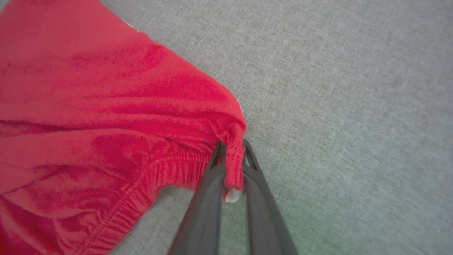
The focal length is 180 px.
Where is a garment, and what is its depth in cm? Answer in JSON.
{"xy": [117, 116], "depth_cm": 11.0}
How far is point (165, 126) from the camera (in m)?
0.108
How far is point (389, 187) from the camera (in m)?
0.096
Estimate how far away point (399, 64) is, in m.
0.113
